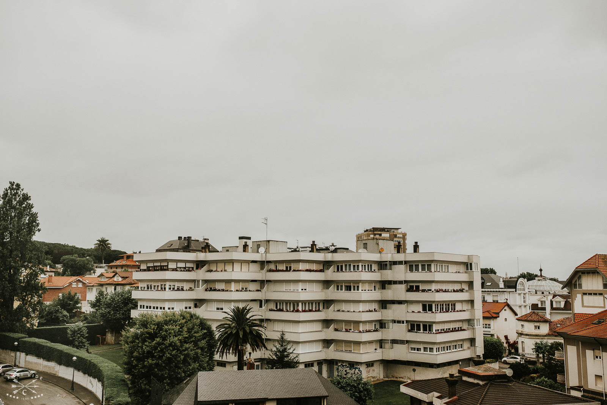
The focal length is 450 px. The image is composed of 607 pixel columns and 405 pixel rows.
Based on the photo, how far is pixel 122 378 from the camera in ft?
171

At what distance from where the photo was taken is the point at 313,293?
228ft

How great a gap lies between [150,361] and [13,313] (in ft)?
136

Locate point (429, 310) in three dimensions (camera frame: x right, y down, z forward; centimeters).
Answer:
(1915, 1639, 6844)

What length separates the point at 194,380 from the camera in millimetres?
43906

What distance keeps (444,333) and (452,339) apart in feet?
7.92

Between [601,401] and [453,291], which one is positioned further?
[453,291]

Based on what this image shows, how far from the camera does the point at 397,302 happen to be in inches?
2795

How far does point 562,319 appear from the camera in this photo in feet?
259

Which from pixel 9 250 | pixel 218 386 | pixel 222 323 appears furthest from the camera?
pixel 9 250

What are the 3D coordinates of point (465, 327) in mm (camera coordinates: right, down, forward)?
(26429, 20480, 73625)

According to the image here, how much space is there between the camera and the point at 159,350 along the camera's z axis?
5350 cm

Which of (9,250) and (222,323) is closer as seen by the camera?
(222,323)

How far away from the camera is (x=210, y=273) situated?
72188 mm

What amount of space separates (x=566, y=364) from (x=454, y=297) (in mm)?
22652

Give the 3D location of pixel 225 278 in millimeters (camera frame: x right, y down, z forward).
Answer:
(-12140, 11844, 70188)

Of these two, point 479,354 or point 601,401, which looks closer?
point 601,401

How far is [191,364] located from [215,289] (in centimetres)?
1756

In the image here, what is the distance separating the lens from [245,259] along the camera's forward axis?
71.6 meters

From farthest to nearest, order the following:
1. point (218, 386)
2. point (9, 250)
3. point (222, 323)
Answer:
1. point (9, 250)
2. point (222, 323)
3. point (218, 386)

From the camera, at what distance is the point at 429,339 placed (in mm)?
66625

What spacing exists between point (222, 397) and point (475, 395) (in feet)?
69.9

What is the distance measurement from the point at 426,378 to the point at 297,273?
2493cm
